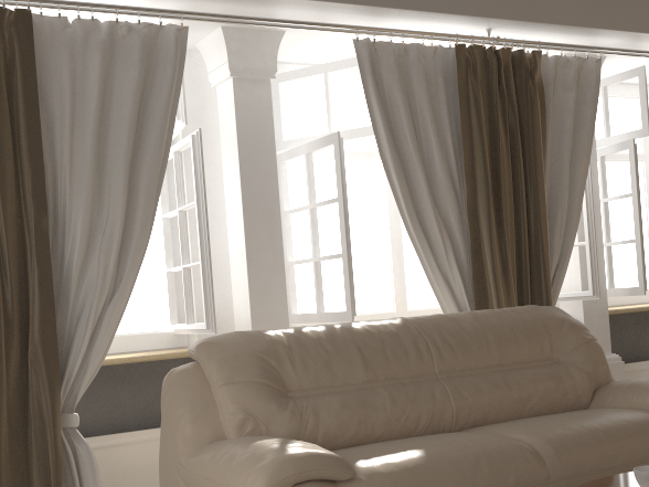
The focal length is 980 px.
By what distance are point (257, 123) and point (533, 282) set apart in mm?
1605

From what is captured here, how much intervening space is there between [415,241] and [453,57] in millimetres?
945

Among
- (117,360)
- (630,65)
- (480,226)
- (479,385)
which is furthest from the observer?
(630,65)

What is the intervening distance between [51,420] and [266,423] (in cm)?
94

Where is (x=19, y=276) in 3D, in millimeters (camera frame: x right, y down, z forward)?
(-1176, 130, 3815)

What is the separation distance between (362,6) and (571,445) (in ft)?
7.30

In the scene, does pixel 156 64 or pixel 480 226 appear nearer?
pixel 156 64

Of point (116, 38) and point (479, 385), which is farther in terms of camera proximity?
point (116, 38)

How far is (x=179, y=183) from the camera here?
4692mm

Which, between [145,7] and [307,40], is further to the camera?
[307,40]

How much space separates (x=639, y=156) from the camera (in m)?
6.65

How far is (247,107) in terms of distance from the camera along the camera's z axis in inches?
187

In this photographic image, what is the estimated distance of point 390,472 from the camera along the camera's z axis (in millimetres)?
2987

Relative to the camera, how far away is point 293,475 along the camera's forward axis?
280 centimetres

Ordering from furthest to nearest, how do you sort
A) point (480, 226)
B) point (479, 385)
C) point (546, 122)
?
point (546, 122) > point (480, 226) > point (479, 385)

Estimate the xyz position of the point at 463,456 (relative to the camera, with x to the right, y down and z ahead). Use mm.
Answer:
(449, 691, 3127)

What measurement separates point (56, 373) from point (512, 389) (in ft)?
5.86

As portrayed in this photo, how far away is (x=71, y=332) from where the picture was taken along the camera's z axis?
13.0 feet

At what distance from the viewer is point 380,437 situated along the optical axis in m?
3.55

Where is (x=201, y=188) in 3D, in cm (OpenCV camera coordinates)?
(-55, -24, 439)

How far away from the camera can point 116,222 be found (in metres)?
4.01

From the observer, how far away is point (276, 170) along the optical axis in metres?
4.80

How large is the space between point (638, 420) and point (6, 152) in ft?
8.45
